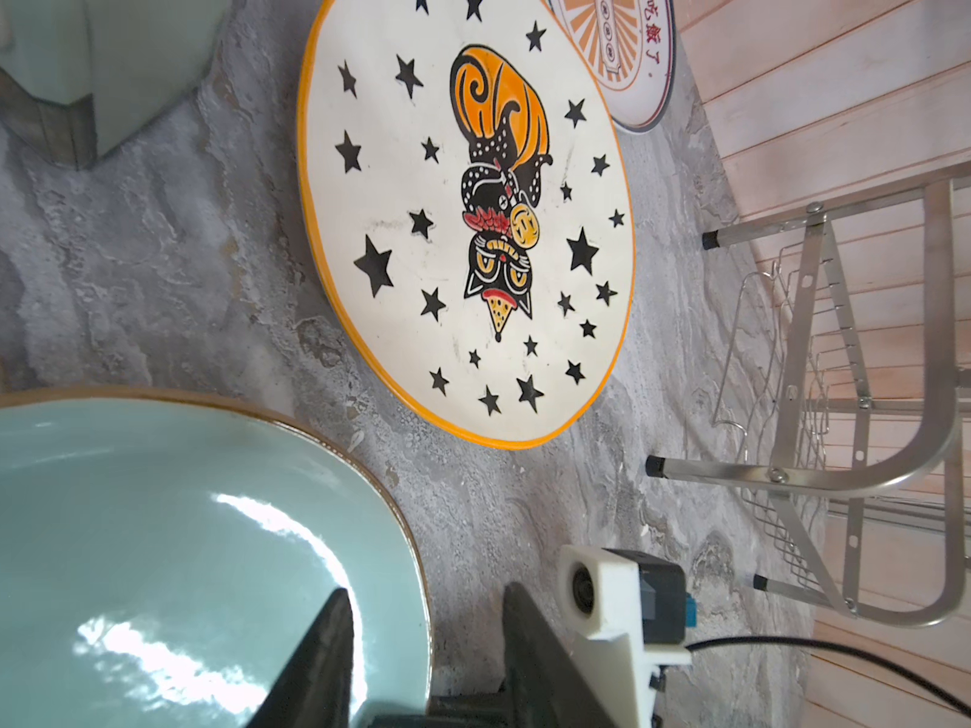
Would the centre of the photo get closer to the dish rack at (785, 483) if the dish rack at (785, 483) were nudged slightly rightward? Answer: no
Measured horizontally, which side edge of the photo is a shorter distance from the dish rack at (785, 483): right or left? Answer: right
If I push the plate at (109, 547) from its left side, will it move away from the centre or toward the centre of the photo? Answer: toward the centre
